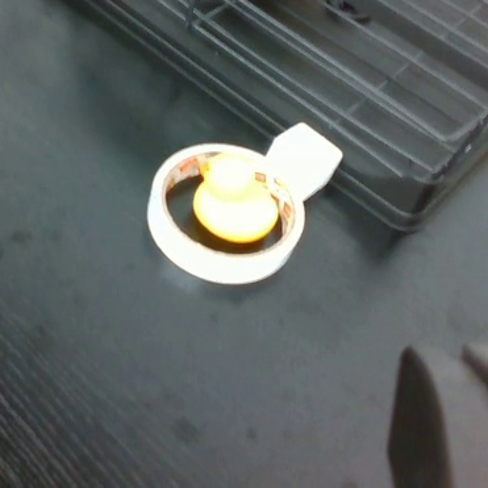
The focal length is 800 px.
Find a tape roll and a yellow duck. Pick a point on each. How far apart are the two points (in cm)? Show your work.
Tape roll: at (212, 265), depth ≈ 46.0 cm
Yellow duck: at (236, 205), depth ≈ 47.4 cm
Gap in the image plane ≈ 3.7 cm
Depth gap = 47.4 - 46.0 = 1.4 cm
Total distance = sqrt(gap in the image plane^2 + depth gap^2) = sqrt(3.7^2 + 1.4^2) = 4.0 cm
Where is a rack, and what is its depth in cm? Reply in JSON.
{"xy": [405, 80], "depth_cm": 60.5}
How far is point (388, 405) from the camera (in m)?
0.43
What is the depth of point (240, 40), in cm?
59.4
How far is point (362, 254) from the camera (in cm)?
49.8
